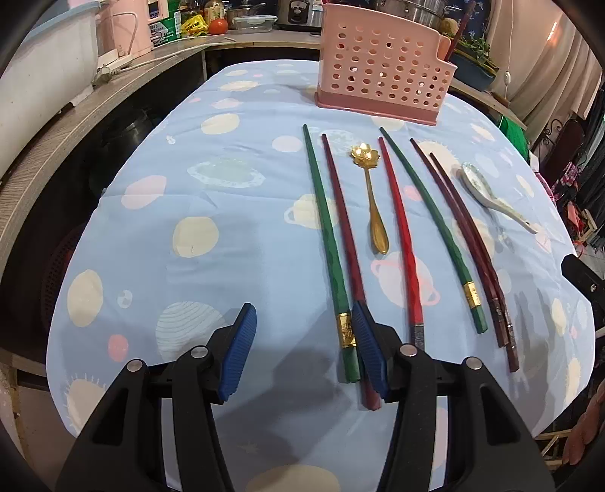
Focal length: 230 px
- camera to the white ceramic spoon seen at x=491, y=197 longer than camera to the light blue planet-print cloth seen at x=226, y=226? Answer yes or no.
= Yes
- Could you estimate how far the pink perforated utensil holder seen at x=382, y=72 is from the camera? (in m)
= 0.215
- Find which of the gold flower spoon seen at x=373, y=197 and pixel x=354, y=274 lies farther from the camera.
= gold flower spoon seen at x=373, y=197
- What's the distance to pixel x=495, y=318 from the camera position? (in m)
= 0.128
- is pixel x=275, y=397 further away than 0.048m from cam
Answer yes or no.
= Yes
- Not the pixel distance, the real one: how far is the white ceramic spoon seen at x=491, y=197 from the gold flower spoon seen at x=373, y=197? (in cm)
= 15.5
